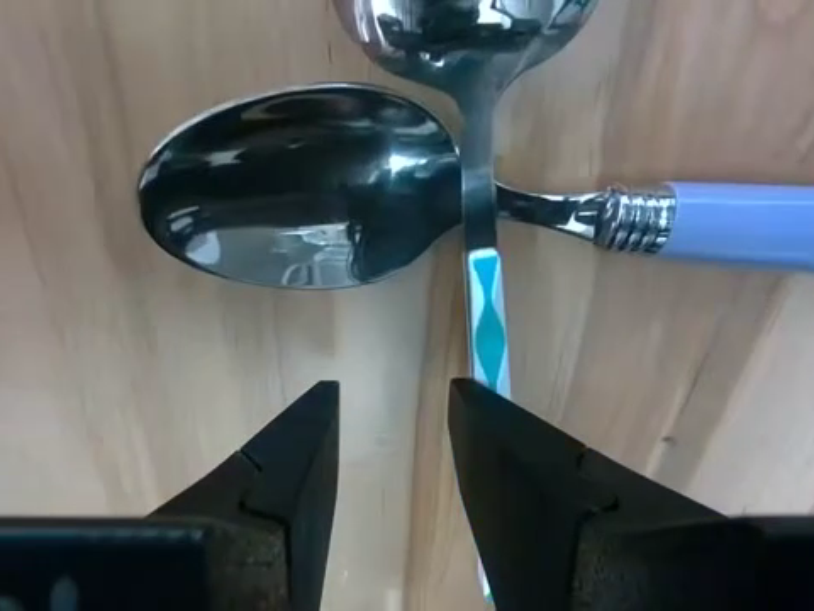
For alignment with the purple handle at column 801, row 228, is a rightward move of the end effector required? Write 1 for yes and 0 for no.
1
